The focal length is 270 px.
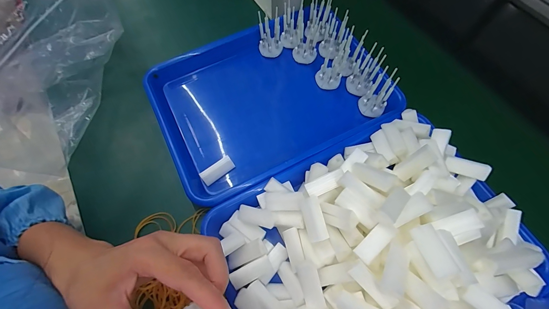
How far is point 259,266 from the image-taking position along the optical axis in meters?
0.289

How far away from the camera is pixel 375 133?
0.350m

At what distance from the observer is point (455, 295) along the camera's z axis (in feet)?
0.755

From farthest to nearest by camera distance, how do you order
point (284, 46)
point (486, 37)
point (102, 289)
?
point (486, 37)
point (284, 46)
point (102, 289)

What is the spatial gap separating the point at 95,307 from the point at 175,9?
53.0 centimetres

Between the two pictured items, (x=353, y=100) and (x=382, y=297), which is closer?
(x=382, y=297)

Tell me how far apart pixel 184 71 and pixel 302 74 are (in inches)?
7.52

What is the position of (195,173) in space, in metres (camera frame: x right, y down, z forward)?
(-0.107, 0.026, 0.361)

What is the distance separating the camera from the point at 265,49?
447 mm

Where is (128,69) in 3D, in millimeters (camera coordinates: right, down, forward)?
(-252, -147, 461)

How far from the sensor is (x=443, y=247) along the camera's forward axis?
23.4 centimetres

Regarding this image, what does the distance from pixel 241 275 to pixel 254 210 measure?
0.228ft

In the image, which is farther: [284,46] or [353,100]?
[284,46]

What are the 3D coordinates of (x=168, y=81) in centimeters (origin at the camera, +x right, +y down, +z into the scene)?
(-16.9, -11.6, 42.8)

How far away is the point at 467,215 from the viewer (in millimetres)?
251

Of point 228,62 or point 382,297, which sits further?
point 228,62

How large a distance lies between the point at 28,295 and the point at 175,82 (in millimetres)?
325

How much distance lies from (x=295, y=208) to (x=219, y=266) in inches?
4.52

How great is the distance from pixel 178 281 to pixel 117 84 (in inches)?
14.90

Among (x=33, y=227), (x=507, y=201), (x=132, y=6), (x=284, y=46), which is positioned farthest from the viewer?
(x=132, y=6)

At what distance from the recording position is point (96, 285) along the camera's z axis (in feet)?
0.633

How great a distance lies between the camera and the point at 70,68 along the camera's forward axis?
0.423 m

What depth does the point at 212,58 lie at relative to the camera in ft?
1.445
